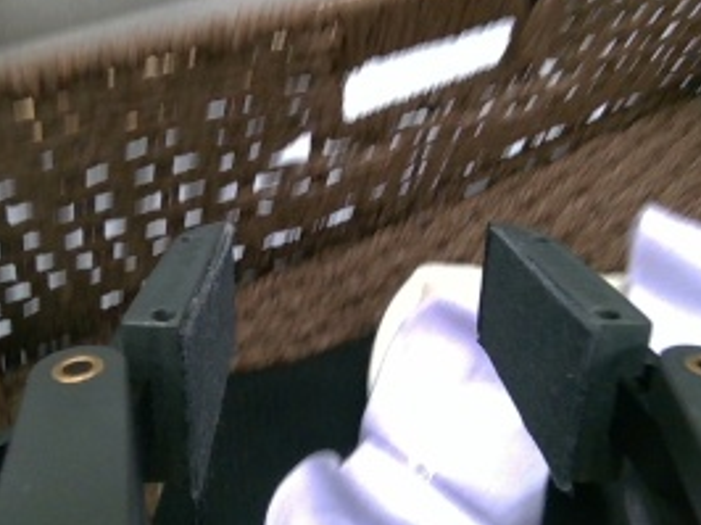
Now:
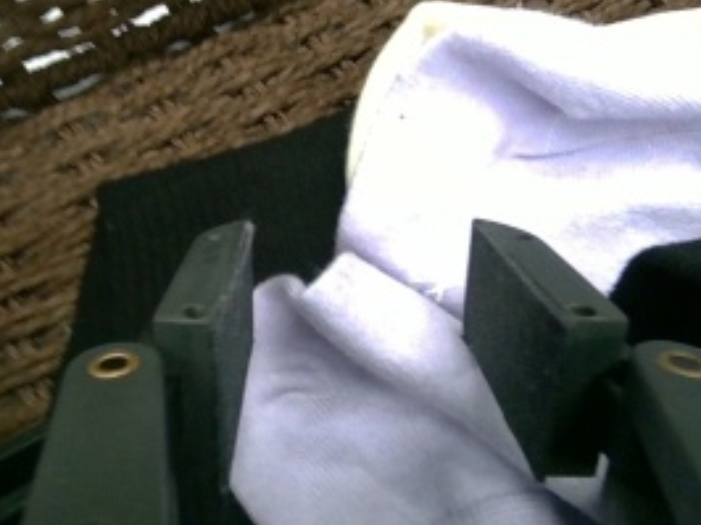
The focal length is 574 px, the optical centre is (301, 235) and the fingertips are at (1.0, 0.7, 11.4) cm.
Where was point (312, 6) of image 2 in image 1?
[344, 251]
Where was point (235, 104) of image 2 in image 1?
[288, 323]
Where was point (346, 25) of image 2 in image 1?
[369, 266]
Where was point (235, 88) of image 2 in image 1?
[289, 310]
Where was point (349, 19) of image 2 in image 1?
[371, 262]
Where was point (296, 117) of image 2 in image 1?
[331, 336]
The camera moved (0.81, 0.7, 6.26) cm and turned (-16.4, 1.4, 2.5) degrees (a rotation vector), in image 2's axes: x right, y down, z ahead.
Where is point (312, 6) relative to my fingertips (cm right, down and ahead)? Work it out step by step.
In image 1: (344, 251)
Lens distortion: small
With the camera's turn undone = (344, 251) rotated by (16.4, -1.4, -2.5) degrees = (328, 82)
Disparity in y = 82 - 6 = 76 px
Pixels from centre = 82 - 235 = -153 px
Depth = (focal length * move down - pixels from centre * move ahead) / disparity = (574 * 0.7 - (-153) * 6.26) / 76 = (401.8 - (-957.78)) / 76 = 1359.58 / 76 = 17.9 cm
Right of the camera = (x - centre x) * depth / focal length = (312 - 301) * 17.9 / 574 = 0.3 cm
Down from the camera = (y - centre y) * depth / focal length = (6 - 235) * 17.9 / 574 = -7.1 cm
Offset = (right, down, depth) - fingertips = (0.3, -7.1, 17.9) - (1.0, 0.7, 11.4) = (-0.7, -7.8, 6.5) cm
Would the fingertips close on that exact spot? no
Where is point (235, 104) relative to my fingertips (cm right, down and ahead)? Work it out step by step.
In image 1: (288, 323)
Lens distortion: small
With the camera's turn undone = (288, 323) rotated by (16.4, -1.4, -2.5) degrees = (274, 158)
Disparity in y = 158 - 104 = 54 px
Pixels from centre = 158 - 235 = -77 px
Depth = (focal length * move down - pixels from centre * move ahead) / disparity = (574 * 0.7 - (-77) * 6.26) / 54 = (401.8 - (-482.02)) / 54 = 883.82 / 54 = 16.4 cm
Right of the camera = (x - centre x) * depth / focal length = (235 - 301) * 16.4 / 574 = -1.9 cm
Down from the camera = (y - centre y) * depth / focal length = (104 - 235) * 16.4 / 574 = -3.7 cm
Offset = (right, down, depth) - fingertips = (-1.9, -3.7, 16.4) - (1.0, 0.7, 11.4) = (-2.9, -4.4, 5.0) cm
Would the fingertips close on that exact spot? no
